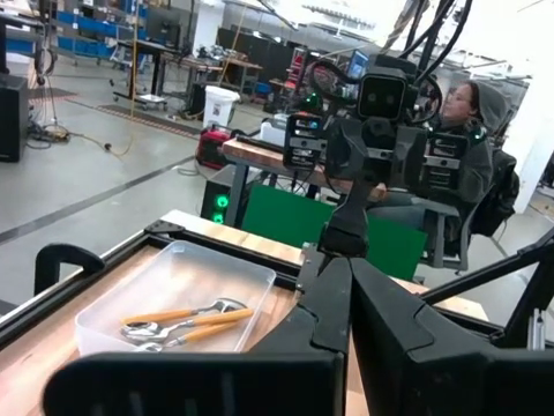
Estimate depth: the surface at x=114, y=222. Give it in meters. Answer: The depth of the surface at x=114, y=222 is 2.6 m.
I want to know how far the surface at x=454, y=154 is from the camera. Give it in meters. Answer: The distance between the lens and the surface at x=454, y=154 is 0.4 m.
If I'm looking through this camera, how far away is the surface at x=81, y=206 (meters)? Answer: The range from the camera to the surface at x=81, y=206 is 2.7 m.
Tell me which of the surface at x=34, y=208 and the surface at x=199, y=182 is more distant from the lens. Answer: Comparing the surface at x=34, y=208 with the surface at x=199, y=182, the object at greater depth is the surface at x=199, y=182.
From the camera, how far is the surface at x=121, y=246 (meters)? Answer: The surface at x=121, y=246 sits 0.7 m from the camera.
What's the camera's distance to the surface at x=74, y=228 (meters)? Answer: From the lens, the surface at x=74, y=228 is about 2.4 m away.
